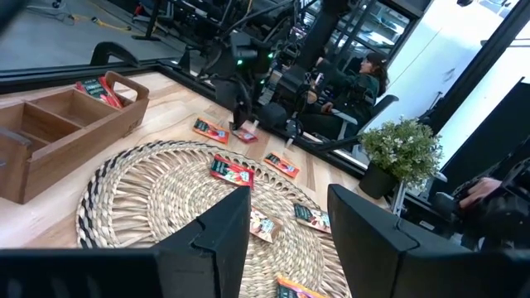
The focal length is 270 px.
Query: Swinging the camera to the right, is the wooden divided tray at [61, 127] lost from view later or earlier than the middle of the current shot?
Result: Earlier.
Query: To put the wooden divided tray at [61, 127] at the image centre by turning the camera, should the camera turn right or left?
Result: Left.
